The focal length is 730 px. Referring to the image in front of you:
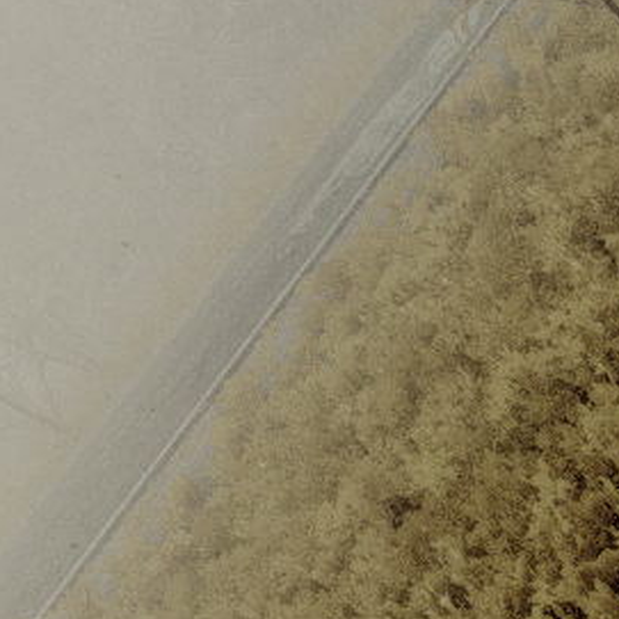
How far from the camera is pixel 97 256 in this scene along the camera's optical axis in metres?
34.5

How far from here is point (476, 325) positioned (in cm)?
703

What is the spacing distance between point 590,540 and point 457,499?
1.35 m

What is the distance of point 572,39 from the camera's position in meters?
9.41

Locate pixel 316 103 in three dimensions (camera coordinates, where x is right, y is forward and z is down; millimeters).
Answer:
(373, 27667, -7948)

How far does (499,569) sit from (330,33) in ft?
109

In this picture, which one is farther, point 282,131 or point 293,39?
point 293,39

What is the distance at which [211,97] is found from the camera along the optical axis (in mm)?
33492

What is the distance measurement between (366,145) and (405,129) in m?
1.63

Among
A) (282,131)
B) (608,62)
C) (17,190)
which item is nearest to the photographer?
(608,62)

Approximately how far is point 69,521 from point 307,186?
351 inches

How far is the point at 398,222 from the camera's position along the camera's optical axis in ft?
38.9

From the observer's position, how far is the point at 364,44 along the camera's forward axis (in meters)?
25.1

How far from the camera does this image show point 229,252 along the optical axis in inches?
898

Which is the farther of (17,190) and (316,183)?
(17,190)

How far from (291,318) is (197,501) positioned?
349cm

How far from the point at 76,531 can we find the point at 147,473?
7.95 ft

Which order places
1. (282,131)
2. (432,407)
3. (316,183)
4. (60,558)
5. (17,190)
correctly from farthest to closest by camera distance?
(17,190) → (282,131) → (316,183) → (60,558) → (432,407)

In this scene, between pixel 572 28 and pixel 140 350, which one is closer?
pixel 572 28

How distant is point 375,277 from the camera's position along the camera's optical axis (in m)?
10.3

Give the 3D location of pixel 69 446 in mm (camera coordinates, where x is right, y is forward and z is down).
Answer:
(-6970, 24102, 3968)

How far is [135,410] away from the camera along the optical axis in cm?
1800
